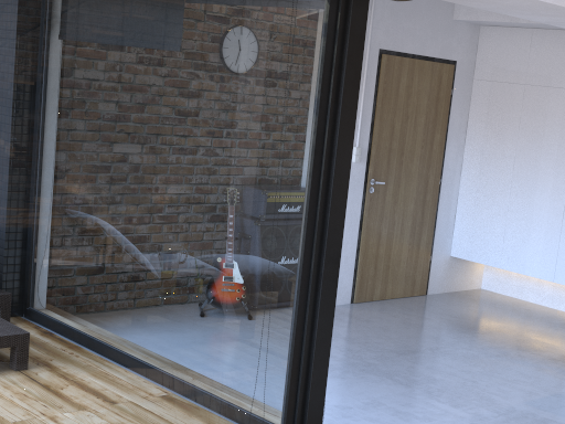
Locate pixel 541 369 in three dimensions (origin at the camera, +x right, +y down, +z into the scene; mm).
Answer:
(1821, 1108, 6737)

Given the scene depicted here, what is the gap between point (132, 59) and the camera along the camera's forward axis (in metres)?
3.75

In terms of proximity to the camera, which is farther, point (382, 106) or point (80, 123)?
point (382, 106)

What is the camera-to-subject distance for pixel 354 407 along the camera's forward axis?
557cm

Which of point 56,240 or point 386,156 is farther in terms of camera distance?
point 386,156

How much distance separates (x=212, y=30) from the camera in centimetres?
386

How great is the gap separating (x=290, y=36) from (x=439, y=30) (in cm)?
466

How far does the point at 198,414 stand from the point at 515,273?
566 cm

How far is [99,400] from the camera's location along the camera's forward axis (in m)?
3.92

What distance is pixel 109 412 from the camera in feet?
13.0

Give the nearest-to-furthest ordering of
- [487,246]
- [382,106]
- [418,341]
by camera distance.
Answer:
[418,341], [382,106], [487,246]

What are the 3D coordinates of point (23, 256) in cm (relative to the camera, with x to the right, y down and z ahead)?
(-95, 17, 371)

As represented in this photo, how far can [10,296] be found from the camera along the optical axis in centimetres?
371

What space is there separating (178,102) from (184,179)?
0.99 feet

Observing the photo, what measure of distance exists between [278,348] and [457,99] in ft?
16.5

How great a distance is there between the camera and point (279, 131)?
4049 millimetres

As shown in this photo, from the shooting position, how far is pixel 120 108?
12.4ft

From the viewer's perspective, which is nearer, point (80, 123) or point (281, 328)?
point (80, 123)

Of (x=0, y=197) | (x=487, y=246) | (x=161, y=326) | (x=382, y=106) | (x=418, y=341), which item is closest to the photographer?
(x=0, y=197)

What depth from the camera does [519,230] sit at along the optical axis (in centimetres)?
845

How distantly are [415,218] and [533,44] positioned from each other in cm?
181

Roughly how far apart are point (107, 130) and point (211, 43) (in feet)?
1.73

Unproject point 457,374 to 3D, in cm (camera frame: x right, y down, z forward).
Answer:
(116, 108, 641)
